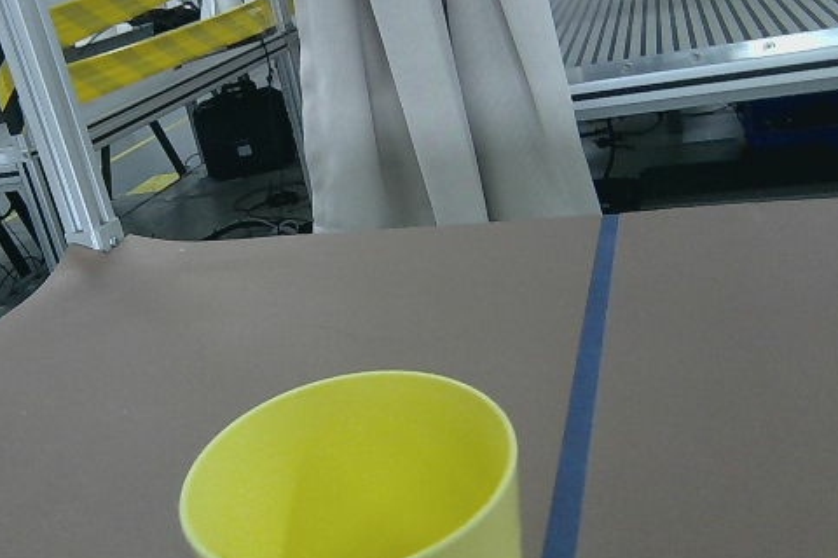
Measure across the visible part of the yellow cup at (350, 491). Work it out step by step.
Actual size ≈ 7.6 cm
Endpoints: (182, 491), (517, 491)
Size in pixels = 517 − 182 = 335 px
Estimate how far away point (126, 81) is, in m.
1.766
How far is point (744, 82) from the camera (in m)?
0.983
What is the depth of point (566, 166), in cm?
101.6
